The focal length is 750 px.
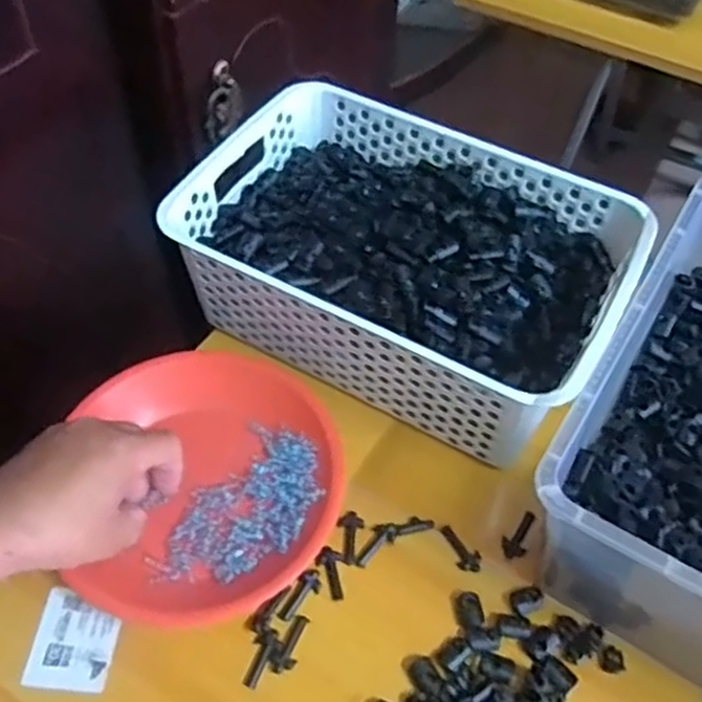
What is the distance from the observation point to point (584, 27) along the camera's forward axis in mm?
990

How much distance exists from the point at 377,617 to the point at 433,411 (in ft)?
0.459

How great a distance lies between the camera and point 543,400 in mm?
437

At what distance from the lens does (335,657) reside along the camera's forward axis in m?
0.456

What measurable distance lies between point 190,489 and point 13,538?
0.456ft

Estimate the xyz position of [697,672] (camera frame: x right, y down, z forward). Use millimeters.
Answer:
(211, 195, 456)

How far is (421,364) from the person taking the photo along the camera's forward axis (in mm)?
479

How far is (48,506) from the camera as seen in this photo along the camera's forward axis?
1.324 ft

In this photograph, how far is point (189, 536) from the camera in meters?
0.488

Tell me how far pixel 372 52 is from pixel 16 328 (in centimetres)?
48.9

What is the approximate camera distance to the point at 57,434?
433mm

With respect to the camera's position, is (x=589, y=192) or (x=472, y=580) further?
(x=589, y=192)

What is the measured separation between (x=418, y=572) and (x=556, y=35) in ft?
2.652

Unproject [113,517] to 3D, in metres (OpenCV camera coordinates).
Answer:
(-0.135, 0.095, 0.428)

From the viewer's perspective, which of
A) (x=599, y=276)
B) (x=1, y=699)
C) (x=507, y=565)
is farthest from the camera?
(x=599, y=276)

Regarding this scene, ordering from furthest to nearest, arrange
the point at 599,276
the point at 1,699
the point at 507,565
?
the point at 599,276 > the point at 507,565 > the point at 1,699

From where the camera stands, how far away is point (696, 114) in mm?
1560

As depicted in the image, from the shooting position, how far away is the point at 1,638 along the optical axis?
0.450m

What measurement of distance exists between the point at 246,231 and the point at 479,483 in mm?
253

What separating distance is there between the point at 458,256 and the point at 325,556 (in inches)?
9.21

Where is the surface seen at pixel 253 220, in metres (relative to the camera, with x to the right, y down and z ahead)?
(-0.075, -0.099, 0.571)

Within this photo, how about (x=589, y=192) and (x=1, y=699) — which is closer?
(x=1, y=699)

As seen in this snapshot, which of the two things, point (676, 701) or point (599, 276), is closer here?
point (676, 701)
